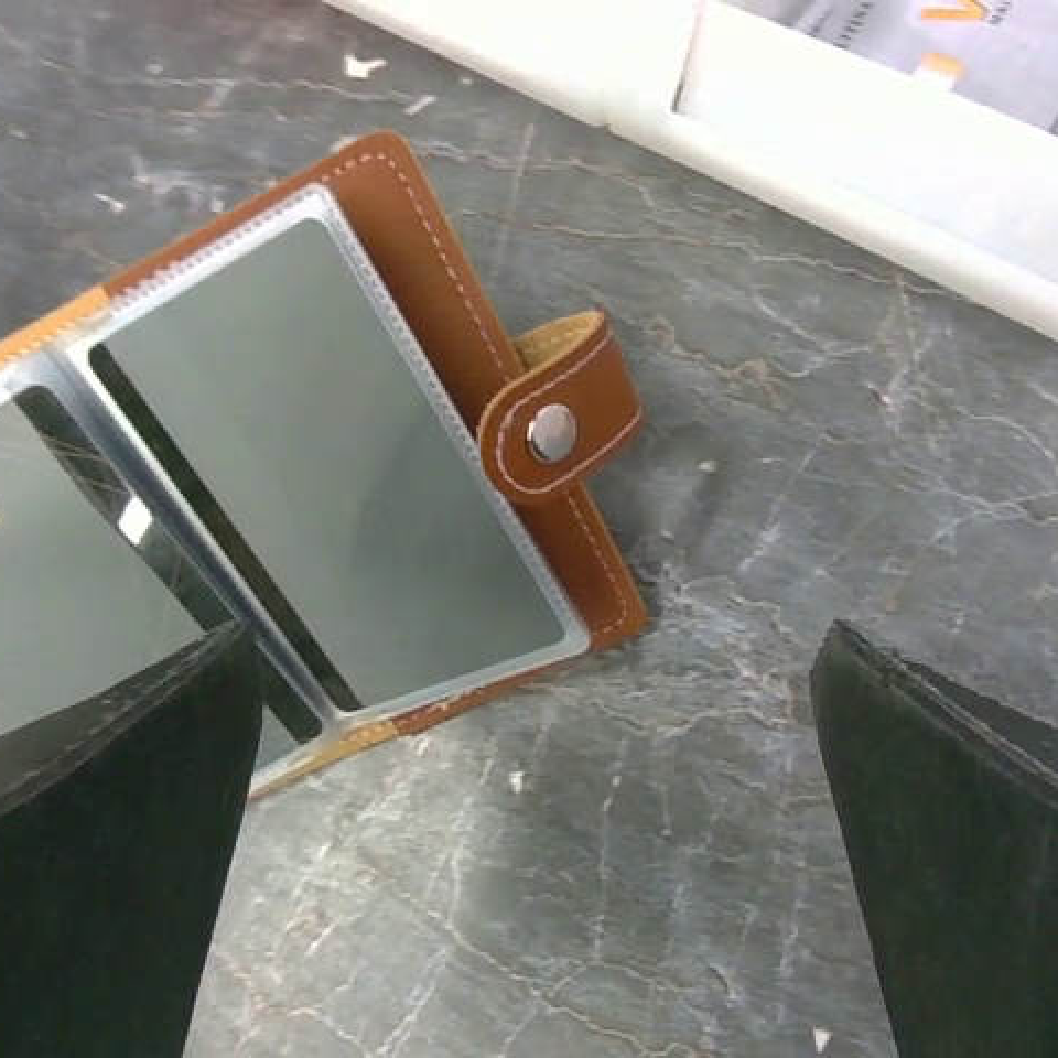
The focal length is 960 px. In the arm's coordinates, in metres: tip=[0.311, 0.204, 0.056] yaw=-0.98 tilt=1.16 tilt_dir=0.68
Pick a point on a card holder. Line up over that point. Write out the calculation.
Card holder: pixel (541, 386)
Where the gripper would land: (587, 673)
Gap right in the picture ~ 0.001 m
Gap up in the picture ~ 0.041 m
Picture right, in the arm's axes = (cos(yaw), sin(yaw)) = (cos(-0.98), sin(-0.98)) = (0.557, -0.830)
Picture up, in the arm's axes = (-sin(yaw), cos(yaw)) = (0.830, 0.557)
Move = gap right * picture right + gap up * picture up = 0.001 * (0.557, -0.830) + 0.041 * (0.830, 0.557) = (0.035, 0.022) m
Target = tip + move = (0.311, 0.204) + (0.035, 0.022) = (0.346, 0.226) m
Distance to move = sqrt(0.035**2 + 0.022**2) = 0.041 m
Lined up before moving (within 0.02 m)? 0.041 >= 0.02, so no
